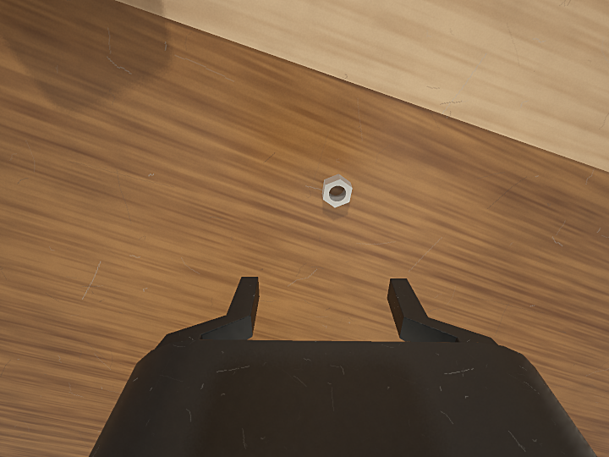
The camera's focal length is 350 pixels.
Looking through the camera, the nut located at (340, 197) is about 209mm away.
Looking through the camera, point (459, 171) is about 207mm away.
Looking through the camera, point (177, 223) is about 221mm away.
